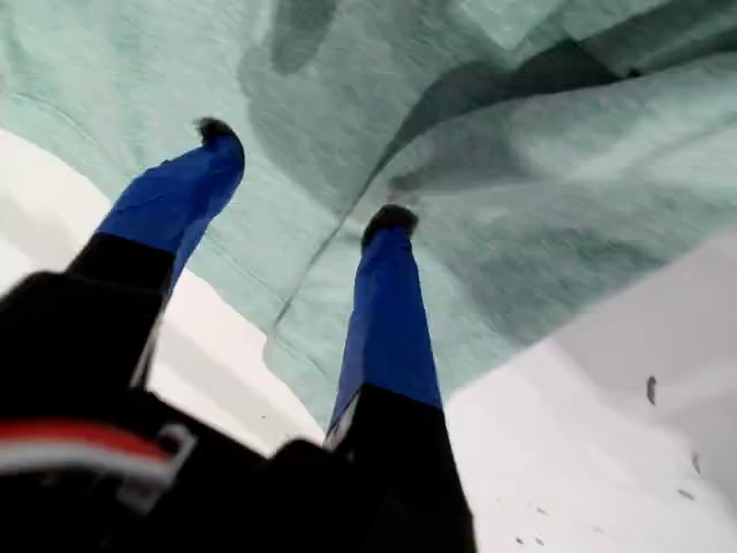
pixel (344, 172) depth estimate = 20.2 centimetres
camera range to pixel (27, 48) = 23.9 centimetres
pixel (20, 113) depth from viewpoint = 26.8 centimetres
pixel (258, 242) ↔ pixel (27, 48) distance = 12.5 centimetres
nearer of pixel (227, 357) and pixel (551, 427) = pixel (551, 427)
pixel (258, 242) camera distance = 24.5 centimetres
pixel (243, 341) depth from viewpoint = 29.7 centimetres
